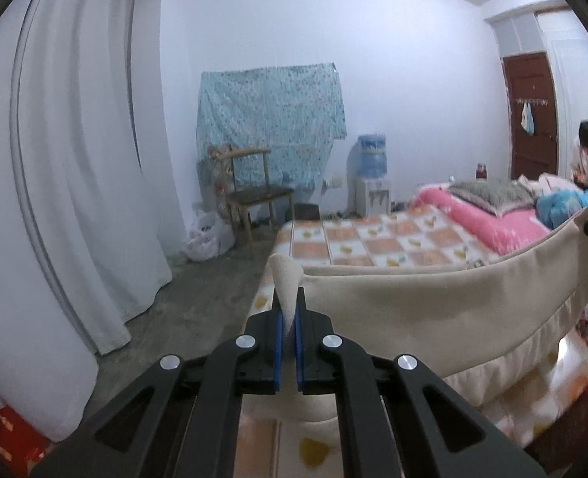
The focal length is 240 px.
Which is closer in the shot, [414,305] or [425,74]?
[414,305]

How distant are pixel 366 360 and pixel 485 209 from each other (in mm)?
925

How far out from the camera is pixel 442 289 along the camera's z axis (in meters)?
0.131

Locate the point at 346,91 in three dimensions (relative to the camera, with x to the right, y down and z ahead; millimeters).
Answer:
(477, -1323, 1859)

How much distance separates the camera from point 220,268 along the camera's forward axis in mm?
1552

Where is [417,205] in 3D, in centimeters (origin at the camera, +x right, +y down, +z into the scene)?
(50.5, -13.4, 89.4)

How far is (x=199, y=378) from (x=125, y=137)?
5.827ft

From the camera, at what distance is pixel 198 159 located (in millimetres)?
2008

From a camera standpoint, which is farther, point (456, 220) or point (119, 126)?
point (119, 126)

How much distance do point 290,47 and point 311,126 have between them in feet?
2.669

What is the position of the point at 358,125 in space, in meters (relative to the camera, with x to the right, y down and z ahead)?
(0.590, -1.024, 1.981)

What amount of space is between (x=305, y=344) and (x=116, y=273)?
4.844 ft

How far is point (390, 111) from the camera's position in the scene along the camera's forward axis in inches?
75.34

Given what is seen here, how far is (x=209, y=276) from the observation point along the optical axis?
1475 millimetres

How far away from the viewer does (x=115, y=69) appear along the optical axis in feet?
3.214

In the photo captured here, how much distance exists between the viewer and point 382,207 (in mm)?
2084

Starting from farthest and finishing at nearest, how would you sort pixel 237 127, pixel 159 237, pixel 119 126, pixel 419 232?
pixel 237 127
pixel 159 237
pixel 119 126
pixel 419 232

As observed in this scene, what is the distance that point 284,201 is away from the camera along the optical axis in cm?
201.6

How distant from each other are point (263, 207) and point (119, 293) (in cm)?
140.5

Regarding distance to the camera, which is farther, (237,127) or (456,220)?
(237,127)

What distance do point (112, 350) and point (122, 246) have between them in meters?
0.627

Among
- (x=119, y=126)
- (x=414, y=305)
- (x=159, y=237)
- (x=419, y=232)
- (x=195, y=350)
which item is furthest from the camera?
(x=159, y=237)

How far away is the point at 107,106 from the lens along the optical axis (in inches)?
38.90
